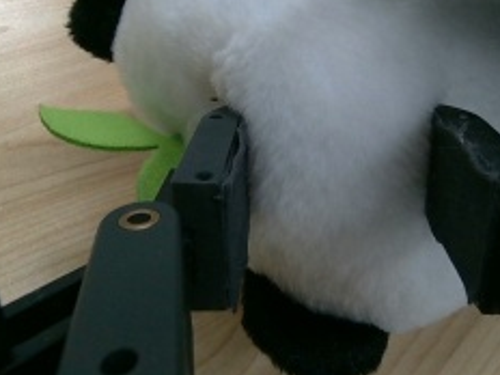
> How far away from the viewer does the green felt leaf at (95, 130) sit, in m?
0.133m.
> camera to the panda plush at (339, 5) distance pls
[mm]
96mm.
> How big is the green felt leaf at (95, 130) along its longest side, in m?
0.036m.
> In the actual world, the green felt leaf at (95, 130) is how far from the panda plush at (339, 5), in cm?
7.9cm.
